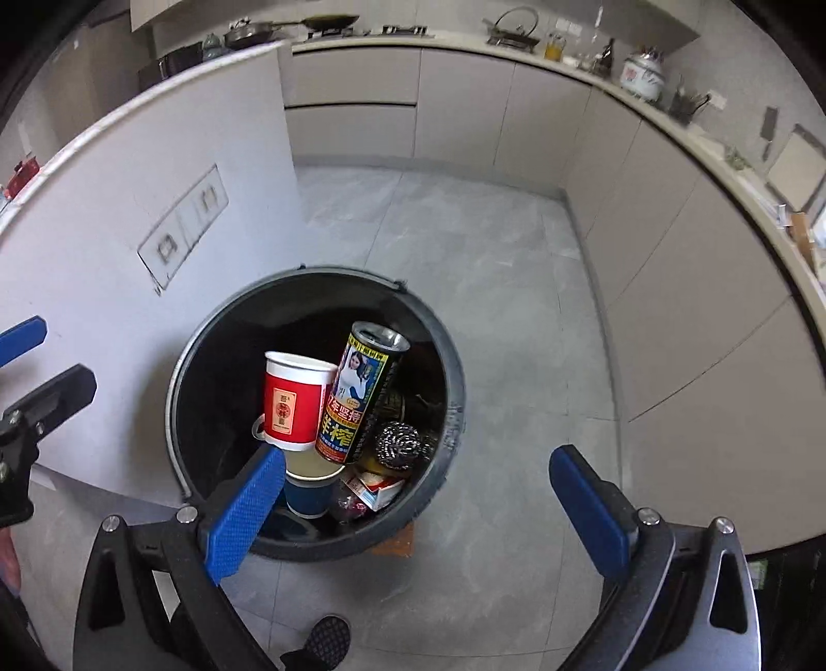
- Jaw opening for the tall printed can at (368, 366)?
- 4.7 centimetres.
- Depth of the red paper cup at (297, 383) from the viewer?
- 25.5 centimetres.
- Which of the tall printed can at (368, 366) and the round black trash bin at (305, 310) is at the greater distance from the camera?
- The round black trash bin.
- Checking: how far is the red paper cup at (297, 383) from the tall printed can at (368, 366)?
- 6.4 centimetres.
